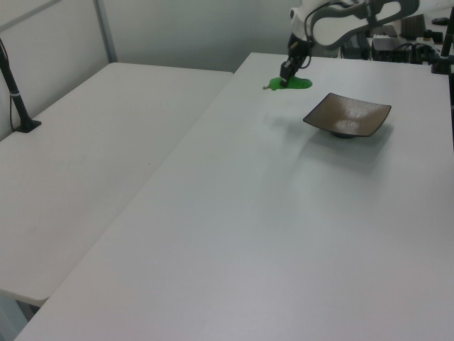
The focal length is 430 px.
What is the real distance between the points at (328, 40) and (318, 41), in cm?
2.7
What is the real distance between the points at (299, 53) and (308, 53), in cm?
2.6
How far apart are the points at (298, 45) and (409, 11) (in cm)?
34.1
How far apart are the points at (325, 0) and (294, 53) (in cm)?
18.1
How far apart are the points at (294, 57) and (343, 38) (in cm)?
22.8
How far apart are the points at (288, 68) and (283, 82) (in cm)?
8.4
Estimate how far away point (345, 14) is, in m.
1.008
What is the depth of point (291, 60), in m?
1.259
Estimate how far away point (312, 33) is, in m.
1.076
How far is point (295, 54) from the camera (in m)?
1.242
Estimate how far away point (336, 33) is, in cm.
103.4
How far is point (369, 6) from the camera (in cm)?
97.3
